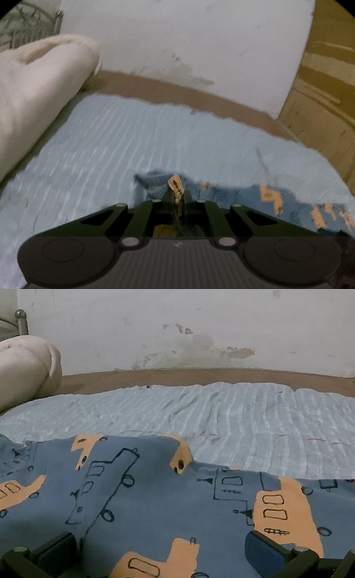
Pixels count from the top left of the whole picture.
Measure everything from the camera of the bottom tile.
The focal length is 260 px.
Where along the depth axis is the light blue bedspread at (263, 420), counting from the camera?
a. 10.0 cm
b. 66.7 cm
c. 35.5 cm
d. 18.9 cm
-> c
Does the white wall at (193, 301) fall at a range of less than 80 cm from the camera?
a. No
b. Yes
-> a
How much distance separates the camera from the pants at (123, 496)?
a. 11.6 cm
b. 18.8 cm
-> b
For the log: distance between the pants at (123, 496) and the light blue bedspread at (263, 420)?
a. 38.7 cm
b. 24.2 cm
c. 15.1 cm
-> b
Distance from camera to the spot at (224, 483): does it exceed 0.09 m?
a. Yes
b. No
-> a
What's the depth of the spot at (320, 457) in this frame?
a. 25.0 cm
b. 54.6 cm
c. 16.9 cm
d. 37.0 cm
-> a
